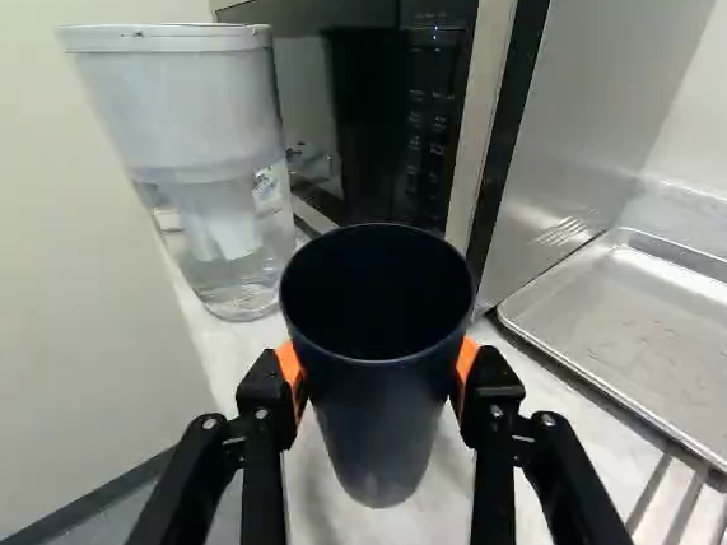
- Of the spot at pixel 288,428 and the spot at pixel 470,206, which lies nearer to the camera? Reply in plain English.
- The spot at pixel 288,428 and the spot at pixel 470,206 differ in depth, and the closer of them is the spot at pixel 288,428.
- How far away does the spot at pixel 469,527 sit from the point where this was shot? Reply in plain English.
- The camera sees the spot at pixel 469,527 at a depth of 18.2 cm.
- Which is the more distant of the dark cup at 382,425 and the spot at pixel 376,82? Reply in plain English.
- Of the dark cup at 382,425 and the spot at pixel 376,82, the one farther from the camera is the spot at pixel 376,82.
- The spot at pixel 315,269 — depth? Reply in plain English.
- The camera sees the spot at pixel 315,269 at a depth of 14.6 cm.
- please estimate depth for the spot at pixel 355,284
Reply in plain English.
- The picture puts the spot at pixel 355,284 at a depth of 16.5 cm.
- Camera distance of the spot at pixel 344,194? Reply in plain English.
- The scene depth at the spot at pixel 344,194 is 33.7 cm.
